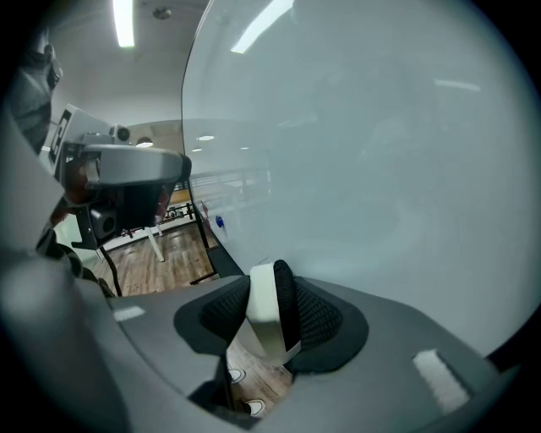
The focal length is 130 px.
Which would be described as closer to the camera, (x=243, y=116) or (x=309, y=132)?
(x=309, y=132)

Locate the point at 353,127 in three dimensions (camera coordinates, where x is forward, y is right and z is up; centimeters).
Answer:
(4.3, 3.5, 3.7)

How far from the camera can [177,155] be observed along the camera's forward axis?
0.083 m

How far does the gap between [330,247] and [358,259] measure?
1.8cm

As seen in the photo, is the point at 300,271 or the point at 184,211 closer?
the point at 300,271

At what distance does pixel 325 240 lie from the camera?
0.075 meters

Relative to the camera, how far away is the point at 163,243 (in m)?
1.768

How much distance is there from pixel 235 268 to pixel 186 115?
0.698m

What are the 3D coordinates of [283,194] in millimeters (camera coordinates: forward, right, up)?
(94, 9, 15)

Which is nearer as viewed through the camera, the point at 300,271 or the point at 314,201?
the point at 314,201

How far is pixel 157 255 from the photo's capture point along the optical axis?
1.358 m

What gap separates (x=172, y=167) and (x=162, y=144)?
3577mm

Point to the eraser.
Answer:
(265,314)

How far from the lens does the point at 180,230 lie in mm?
2163

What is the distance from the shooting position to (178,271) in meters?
1.256

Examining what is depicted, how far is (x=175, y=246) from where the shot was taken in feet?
5.573

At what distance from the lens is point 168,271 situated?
4.072 ft

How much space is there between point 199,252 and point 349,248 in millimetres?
1926
